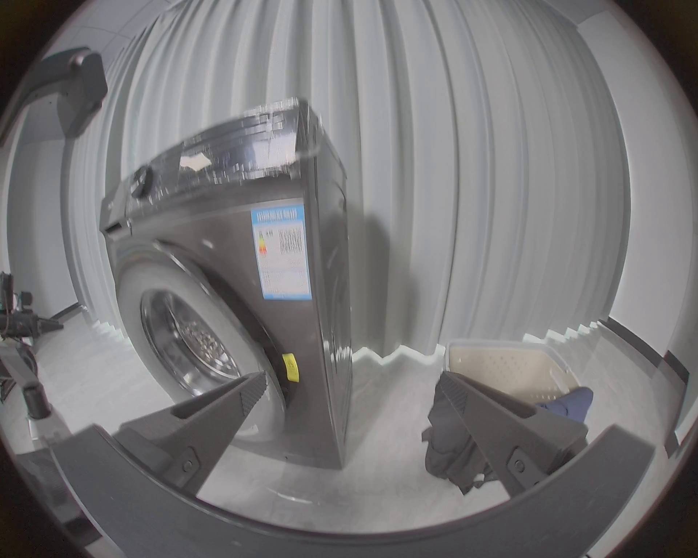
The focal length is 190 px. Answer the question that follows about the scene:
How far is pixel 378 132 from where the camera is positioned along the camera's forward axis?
617 millimetres

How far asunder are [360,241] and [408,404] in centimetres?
71.1

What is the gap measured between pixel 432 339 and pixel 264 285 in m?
0.872

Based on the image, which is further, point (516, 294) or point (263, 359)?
point (516, 294)

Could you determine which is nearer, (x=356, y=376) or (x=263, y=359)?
(x=263, y=359)

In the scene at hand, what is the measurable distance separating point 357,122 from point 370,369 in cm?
110.7

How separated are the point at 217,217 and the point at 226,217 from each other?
0.049 ft

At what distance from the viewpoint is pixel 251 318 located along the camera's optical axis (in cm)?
24.7

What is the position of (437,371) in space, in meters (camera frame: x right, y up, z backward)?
(0.429, -0.454, -0.817)

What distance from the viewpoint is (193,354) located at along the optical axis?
0.416 meters

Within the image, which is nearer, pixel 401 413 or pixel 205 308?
pixel 205 308

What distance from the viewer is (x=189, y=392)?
34.6 cm

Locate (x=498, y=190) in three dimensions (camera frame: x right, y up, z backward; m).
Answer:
(0.675, 0.399, -0.669)

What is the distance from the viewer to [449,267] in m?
0.745

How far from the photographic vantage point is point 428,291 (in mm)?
817

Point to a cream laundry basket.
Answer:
(520, 366)

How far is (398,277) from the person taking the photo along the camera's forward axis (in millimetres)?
803

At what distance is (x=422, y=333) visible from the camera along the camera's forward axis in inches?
34.94
